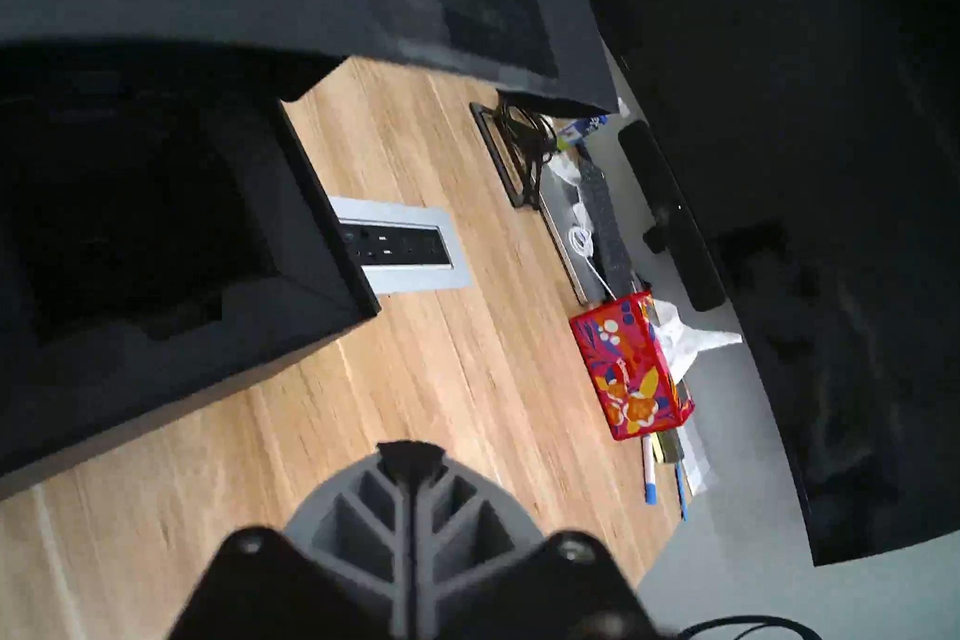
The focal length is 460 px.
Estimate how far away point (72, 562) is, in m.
0.246
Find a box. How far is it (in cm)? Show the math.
Position in the image: (640, 399)
Endpoints: (607, 304), (657, 430)
Size in the image = √((657 − 607)² + (430 − 304)²) = 136 px
Physical size ≈ 22.3 cm
Depth = focal length × physical size / size in the image = 460 × 22.3 / 136 = 75.4 cm
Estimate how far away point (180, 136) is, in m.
0.238
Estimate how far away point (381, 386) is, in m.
0.464
